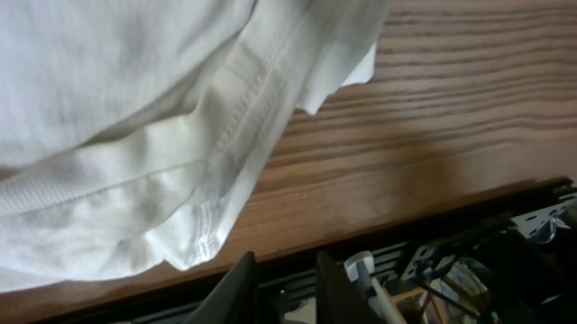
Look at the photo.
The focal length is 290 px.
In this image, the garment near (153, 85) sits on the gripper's left.
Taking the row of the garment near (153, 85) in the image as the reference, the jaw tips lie below it.
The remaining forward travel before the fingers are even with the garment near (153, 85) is 4.3 cm.
